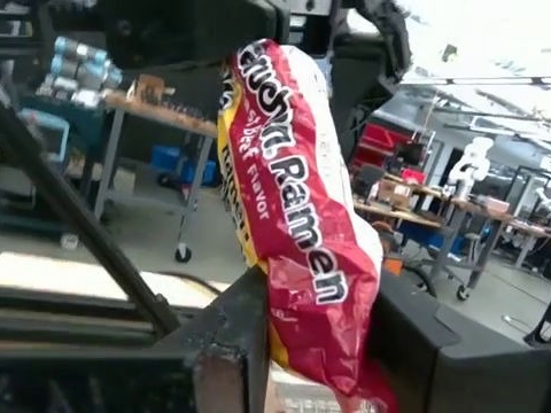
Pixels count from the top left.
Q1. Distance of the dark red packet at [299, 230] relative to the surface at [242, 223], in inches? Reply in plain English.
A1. A straight line from the surface at [242, 223] to the dark red packet at [299, 230] would be 0.6 inches long.

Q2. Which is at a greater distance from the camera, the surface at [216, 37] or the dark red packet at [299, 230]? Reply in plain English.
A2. Ranking the surface at [216, 37] and the dark red packet at [299, 230] by depth, the farther comes out as the surface at [216, 37].

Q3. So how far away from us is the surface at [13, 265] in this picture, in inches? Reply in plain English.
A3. The depth of the surface at [13, 265] is 18.9 inches.

